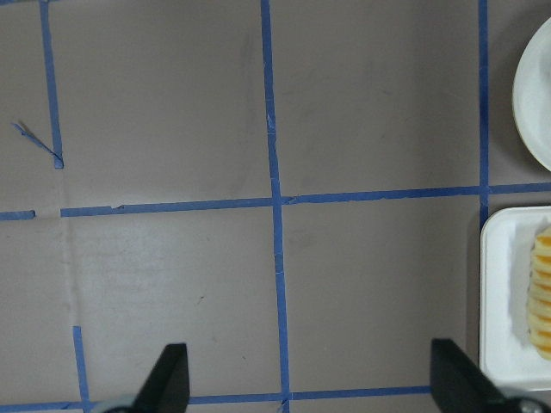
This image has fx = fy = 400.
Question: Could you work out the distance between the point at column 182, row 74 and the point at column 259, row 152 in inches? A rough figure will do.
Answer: My estimate is 5 in.

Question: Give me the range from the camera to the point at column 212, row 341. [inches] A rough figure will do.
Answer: I'd say 19 in.

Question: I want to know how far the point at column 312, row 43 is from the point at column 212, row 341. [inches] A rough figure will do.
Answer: That's roughly 14 in.

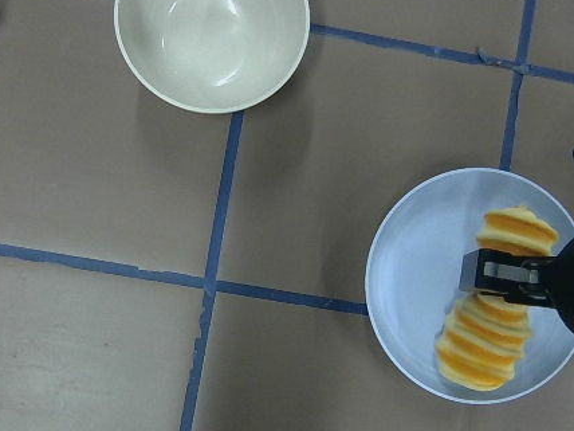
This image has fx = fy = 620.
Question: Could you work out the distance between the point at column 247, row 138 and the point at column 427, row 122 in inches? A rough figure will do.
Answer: My estimate is 6 in.

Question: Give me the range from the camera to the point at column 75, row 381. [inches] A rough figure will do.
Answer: I'd say 20 in.

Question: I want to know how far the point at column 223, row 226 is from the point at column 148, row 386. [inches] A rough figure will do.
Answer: That's roughly 6 in.

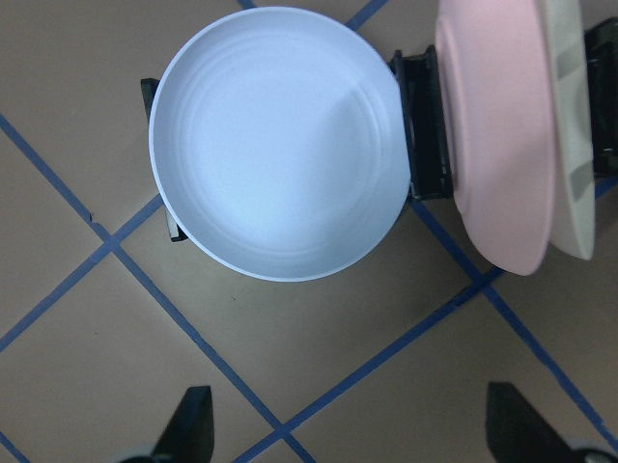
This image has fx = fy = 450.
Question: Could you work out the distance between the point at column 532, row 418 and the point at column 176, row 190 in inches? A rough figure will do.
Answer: My estimate is 11 in.

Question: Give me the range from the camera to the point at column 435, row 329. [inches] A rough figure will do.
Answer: I'd say 15 in.

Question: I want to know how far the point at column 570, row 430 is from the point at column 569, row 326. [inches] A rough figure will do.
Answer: That's roughly 4 in.

